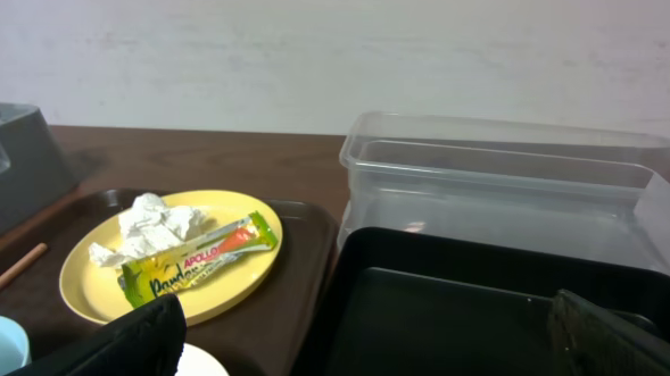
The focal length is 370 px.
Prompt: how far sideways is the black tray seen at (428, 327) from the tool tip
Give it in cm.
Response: right by 5

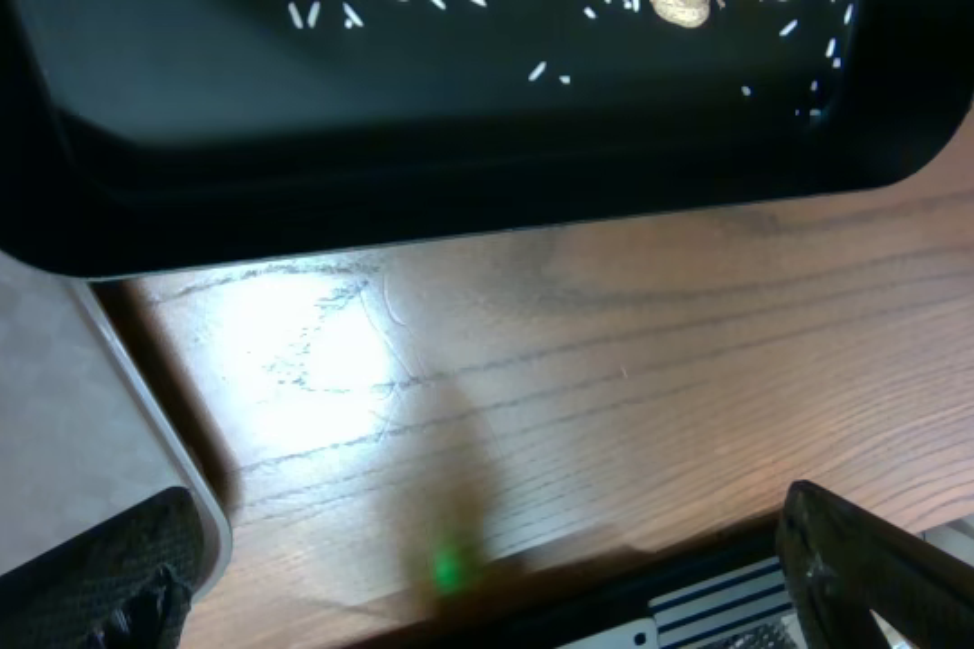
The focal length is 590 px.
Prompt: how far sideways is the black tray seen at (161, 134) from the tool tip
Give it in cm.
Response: left by 9

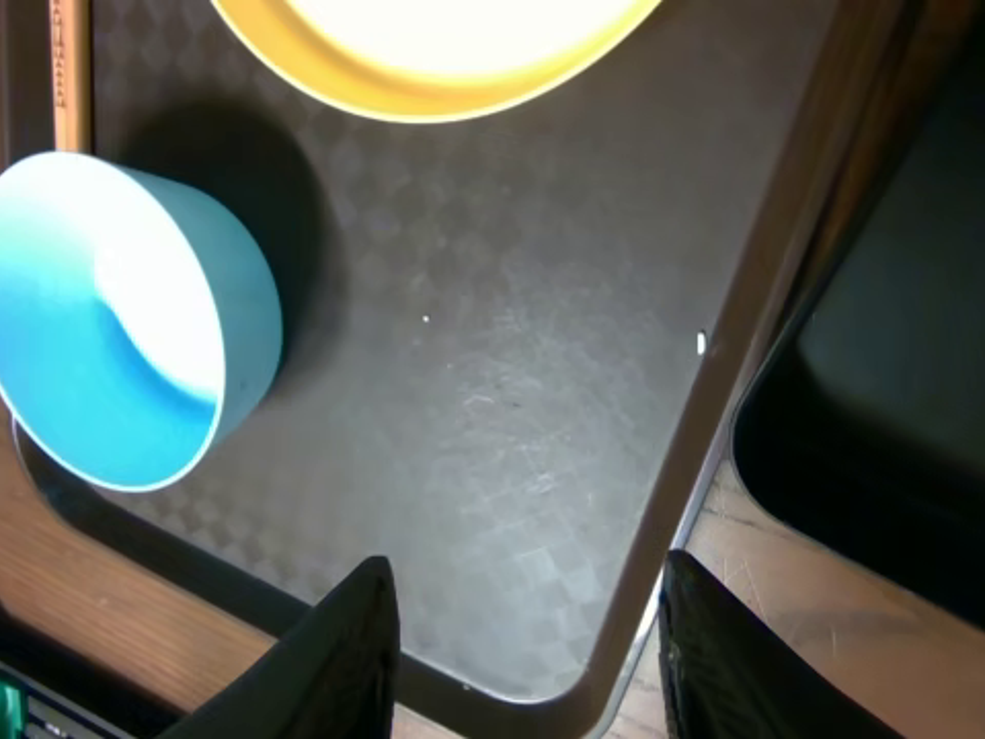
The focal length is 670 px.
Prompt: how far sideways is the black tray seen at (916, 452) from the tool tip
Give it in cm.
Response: right by 12

